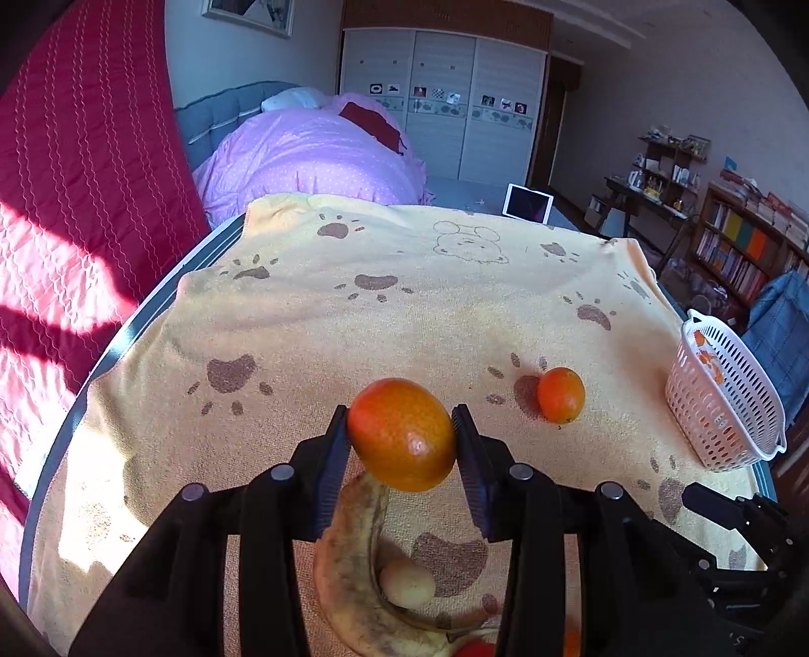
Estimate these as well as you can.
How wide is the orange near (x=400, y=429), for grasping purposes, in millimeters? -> 34 mm
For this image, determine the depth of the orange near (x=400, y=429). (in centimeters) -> 9.7 cm
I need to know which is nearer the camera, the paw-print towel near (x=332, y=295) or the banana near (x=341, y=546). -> the banana
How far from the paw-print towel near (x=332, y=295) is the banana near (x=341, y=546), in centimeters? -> 21.6 cm
